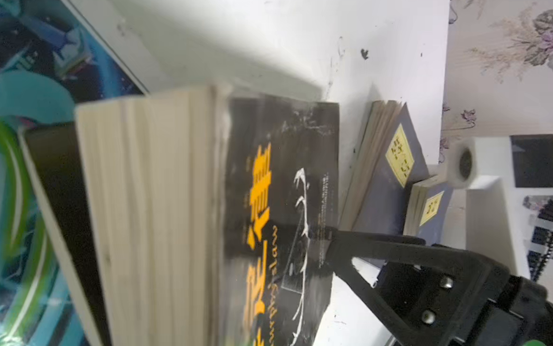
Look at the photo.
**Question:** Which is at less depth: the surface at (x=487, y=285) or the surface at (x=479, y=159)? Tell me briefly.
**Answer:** The surface at (x=487, y=285).

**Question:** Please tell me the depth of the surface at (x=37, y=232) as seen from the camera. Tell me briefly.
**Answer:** It's about 0.099 m away.

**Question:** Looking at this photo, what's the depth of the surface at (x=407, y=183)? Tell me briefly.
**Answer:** Roughly 0.393 m.

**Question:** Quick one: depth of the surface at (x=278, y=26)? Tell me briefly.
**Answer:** Maybe 0.207 m.

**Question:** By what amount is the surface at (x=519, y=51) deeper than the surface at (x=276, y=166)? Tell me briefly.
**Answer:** Looks like 0.421 m.

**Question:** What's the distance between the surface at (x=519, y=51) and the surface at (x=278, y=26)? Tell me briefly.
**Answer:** Estimated: 0.452 m.

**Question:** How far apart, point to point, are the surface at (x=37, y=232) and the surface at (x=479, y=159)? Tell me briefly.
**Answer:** Roughly 0.243 m.

